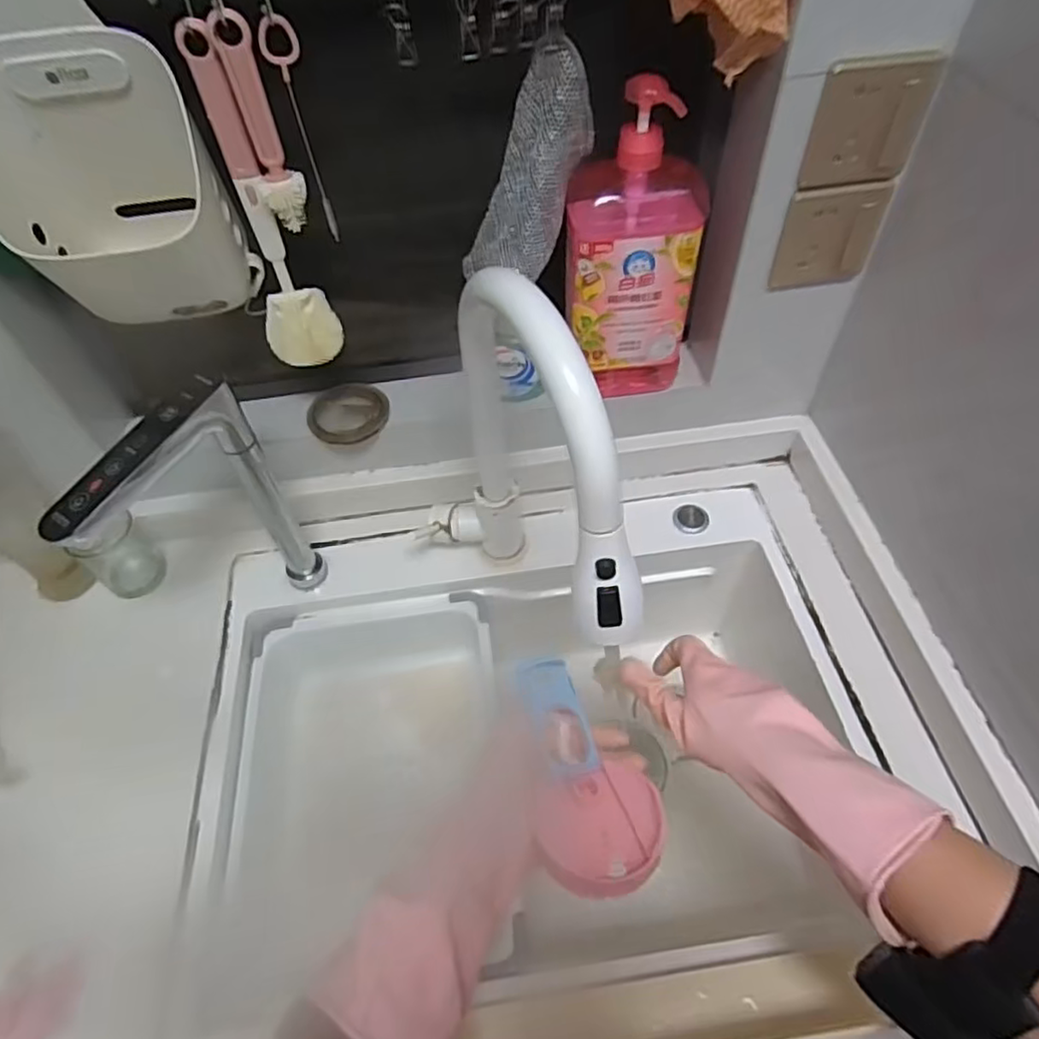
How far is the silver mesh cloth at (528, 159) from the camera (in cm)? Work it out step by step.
Edge pixels: (557, 29), (475, 274)
Real span across the view ≈ 21.6 cm
Span in pixels = √((557 - 475)² + (274 - 29)²) = 258 px
Focal length ≈ 660 px
Distance from the camera = focal length · real span / span in pixels = 660 · 21.6 / 258 = 55.3 cm
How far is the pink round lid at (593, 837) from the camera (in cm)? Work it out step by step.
Edge pixels: (604, 761), (604, 897)
Real span across the view ≈ 8.9 cm
Span in pixels = 897 - 761 = 136 px
Distance from the camera = focal length · real span / span in pixels = 660 · 8.9 / 136 = 43.2 cm
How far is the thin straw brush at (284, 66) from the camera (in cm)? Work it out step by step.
Edge pixels: (271, 4), (329, 231)
Real span across the view ≈ 17.0 cm
Span in pixels = √((329 - 271)² + (231 - 4)²) = 234 px
Distance from the camera = focal length · real span / span in pixels = 660 · 17.0 / 234 = 47.9 cm
